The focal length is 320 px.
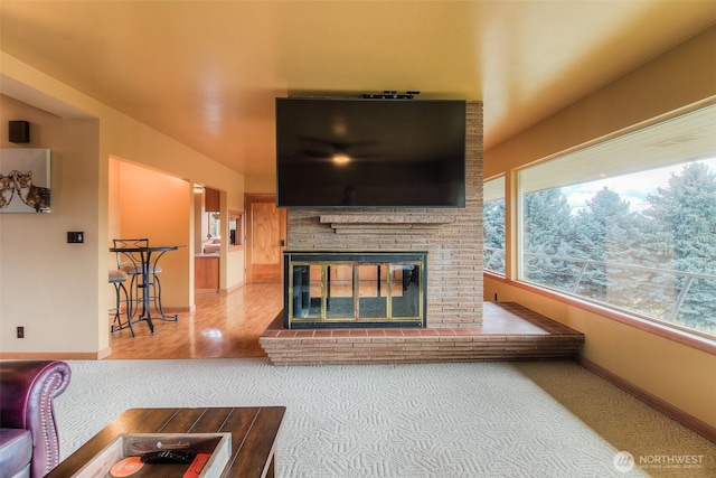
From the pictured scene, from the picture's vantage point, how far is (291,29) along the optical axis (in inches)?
81.9

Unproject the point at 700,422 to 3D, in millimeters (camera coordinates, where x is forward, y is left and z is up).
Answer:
(2047, -2183, -1168)

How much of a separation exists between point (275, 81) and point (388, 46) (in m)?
1.07

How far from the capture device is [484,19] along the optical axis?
2004 mm

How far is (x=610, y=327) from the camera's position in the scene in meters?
2.80

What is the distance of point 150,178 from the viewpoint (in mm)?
4941

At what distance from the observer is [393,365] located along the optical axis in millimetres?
3064

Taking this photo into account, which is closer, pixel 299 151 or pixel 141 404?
pixel 141 404

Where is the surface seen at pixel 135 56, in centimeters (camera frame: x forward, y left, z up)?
(239, 165, 135)

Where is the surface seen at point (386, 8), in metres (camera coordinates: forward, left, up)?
(1.89, -0.17, 1.35)

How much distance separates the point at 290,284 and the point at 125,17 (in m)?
2.33

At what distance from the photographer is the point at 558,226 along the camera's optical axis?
154 inches

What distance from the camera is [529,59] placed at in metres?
2.49

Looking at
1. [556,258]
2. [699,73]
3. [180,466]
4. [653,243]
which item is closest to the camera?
[180,466]

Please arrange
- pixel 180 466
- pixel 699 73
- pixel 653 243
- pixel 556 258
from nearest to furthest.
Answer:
pixel 180 466
pixel 699 73
pixel 653 243
pixel 556 258

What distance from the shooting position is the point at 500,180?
16.7ft

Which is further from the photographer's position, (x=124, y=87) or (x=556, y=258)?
(x=556, y=258)

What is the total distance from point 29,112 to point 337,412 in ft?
13.1

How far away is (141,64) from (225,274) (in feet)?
15.0

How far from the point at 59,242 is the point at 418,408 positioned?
12.0 feet

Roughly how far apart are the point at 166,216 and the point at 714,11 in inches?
236

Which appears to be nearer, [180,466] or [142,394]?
[180,466]

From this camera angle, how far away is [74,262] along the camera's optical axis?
315cm
